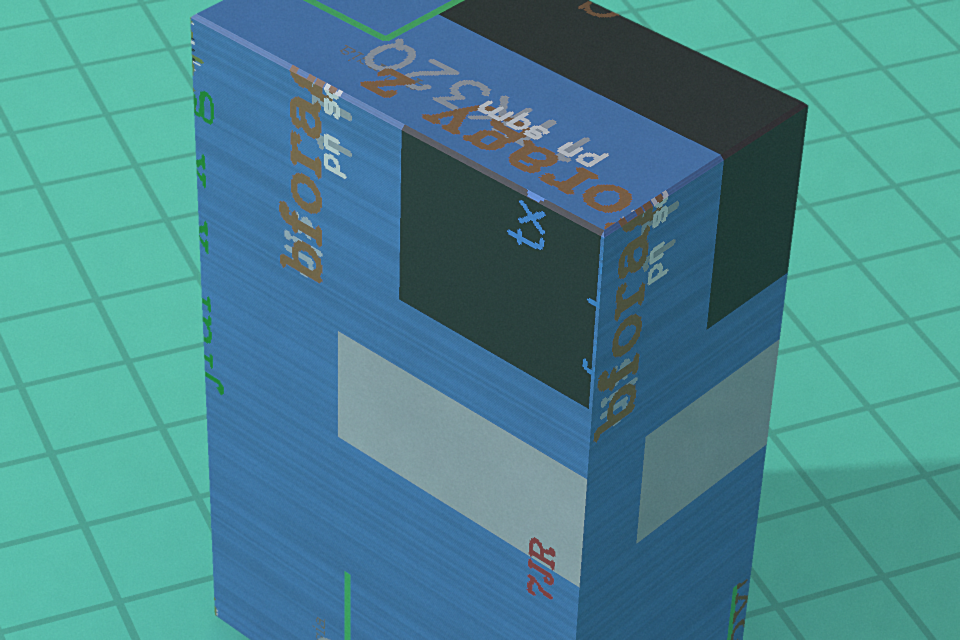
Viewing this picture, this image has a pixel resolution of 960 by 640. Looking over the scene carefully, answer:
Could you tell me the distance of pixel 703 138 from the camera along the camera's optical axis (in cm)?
46.6

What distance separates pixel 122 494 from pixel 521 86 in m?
0.185

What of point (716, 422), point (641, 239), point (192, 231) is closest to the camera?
point (641, 239)

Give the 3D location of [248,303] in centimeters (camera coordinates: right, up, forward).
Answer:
(-4.5, 0.3, 52.3)

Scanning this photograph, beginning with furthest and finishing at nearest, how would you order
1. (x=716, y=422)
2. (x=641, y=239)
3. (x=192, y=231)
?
(x=192, y=231), (x=716, y=422), (x=641, y=239)

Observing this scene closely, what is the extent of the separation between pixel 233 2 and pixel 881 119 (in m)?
0.301

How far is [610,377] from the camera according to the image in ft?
1.525

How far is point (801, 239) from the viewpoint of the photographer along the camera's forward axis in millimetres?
706

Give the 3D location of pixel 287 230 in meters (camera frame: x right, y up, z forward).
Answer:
(-0.036, 0.017, 0.503)

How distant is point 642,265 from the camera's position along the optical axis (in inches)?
17.97

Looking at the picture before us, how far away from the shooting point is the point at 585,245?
1.466 ft

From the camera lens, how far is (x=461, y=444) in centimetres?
49.6

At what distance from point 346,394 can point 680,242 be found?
8.3cm

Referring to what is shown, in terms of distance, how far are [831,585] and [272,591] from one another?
0.127 m

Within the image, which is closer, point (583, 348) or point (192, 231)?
point (583, 348)

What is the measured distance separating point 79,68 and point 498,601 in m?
0.305

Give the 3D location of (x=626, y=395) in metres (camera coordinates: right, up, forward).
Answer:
(0.026, -0.013, 0.472)

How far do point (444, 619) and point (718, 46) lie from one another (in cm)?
30.1

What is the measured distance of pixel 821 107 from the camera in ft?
2.485

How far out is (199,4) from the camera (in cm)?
79.2

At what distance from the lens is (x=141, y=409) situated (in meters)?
0.642

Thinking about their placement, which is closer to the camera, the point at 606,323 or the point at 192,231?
the point at 606,323

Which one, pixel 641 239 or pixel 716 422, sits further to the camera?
pixel 716 422
